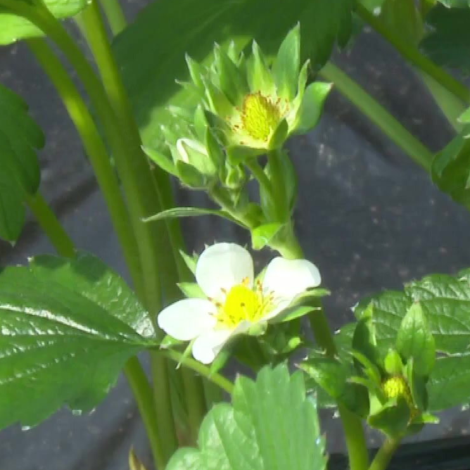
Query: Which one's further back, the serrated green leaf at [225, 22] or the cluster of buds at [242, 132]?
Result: The serrated green leaf lies farther out.
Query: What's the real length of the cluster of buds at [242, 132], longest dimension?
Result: I make the cluster of buds at [242, 132] about 3.2 centimeters.
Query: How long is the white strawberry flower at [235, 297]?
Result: My estimate is 2.7 centimeters.
